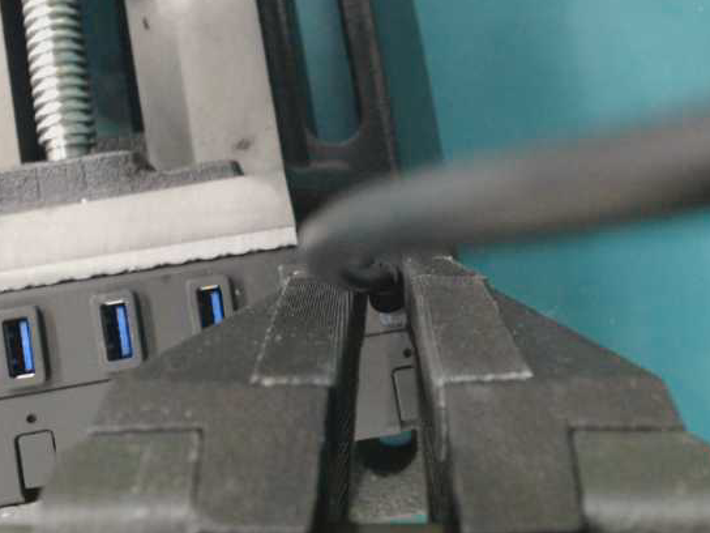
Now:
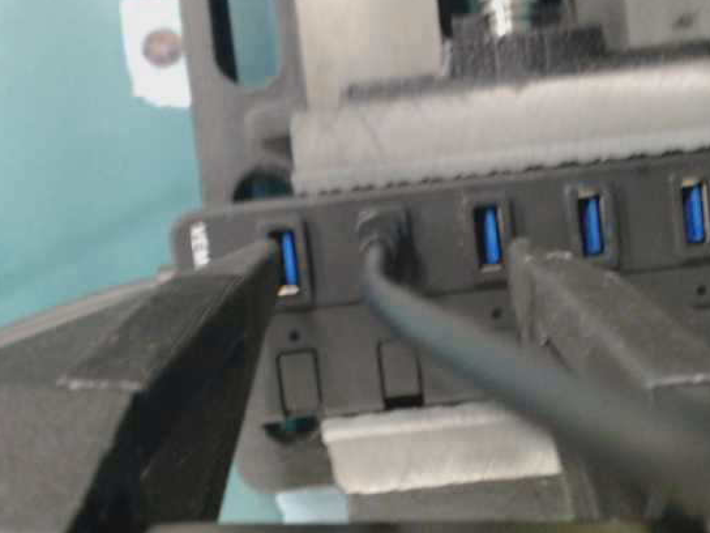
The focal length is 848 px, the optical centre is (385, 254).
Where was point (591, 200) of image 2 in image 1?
[119, 307]
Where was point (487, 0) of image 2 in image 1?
[43, 130]
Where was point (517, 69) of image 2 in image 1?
[59, 193]
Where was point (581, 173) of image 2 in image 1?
[109, 283]
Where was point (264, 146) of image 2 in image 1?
out of view
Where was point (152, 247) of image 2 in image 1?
out of view
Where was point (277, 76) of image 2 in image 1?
out of view
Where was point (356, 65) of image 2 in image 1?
out of view
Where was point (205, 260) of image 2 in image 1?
out of view
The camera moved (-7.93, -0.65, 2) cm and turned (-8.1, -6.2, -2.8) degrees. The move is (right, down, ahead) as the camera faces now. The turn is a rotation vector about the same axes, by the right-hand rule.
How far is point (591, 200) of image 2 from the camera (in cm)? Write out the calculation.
Same point in image 1: (119, 307)
Lens distortion: small
Corrected for the turn = (119, 307) rotated by (8.1, 6.2, 2.8) degrees = (217, 176)
Disparity in x = 217 − 591 = -374 px
Pixels from centre = 217 − 385 = -168 px
Depth = (focal length × move right − pixels from centre × move ahead) ÷ disparity = (848 × (-7.93) − (-168) × 2) ÷ (-374) = (-6724.64 − (-336)) ÷ (-374) = -6388.64 ÷ (-374) = 17.1 cm
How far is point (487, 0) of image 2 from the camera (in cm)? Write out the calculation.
Same point in image 1: (43, 130)
Lens distortion: small
Corrected for the turn = (43, 130) rotated by (8.1, 6.2, 2.8) degrees = (146, -3)
Disparity in x = 146 − 487 = -341 px
Pixels from centre = 146 − 385 = -239 px
Depth = (focal length × move right − pixels from centre × move ahead) ÷ disparity = (848 × (-7.93) − (-239) × 2) ÷ (-341) = (-6724.64 − (-478)) ÷ (-341) = -6246.64 ÷ (-341) = 18.3 cm
